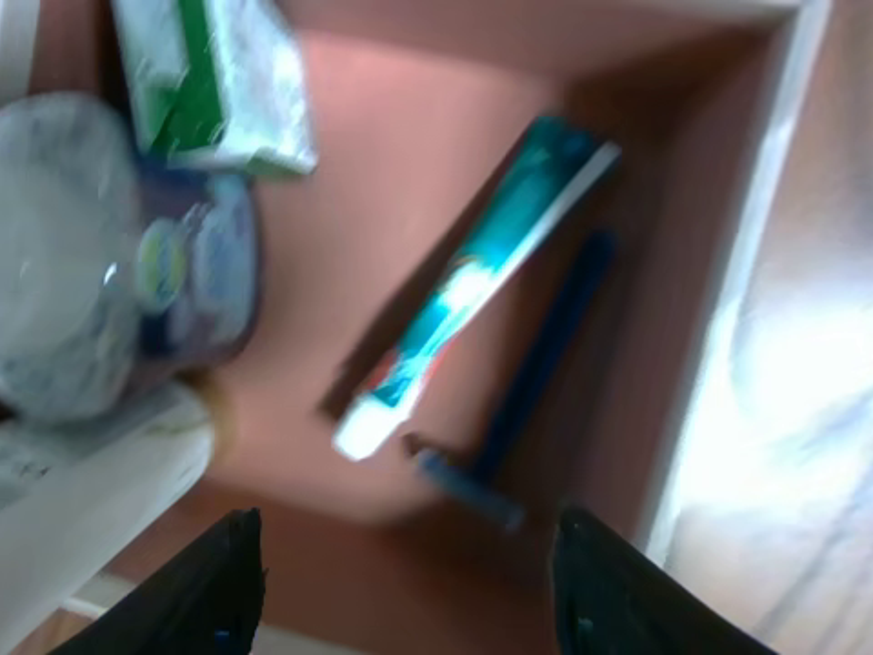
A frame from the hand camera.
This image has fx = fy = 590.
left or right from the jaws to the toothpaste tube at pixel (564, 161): right
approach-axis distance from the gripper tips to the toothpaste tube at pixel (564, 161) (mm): 149
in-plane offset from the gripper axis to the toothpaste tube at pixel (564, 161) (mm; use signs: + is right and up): [62, 33]
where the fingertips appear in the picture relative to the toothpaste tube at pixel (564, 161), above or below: below
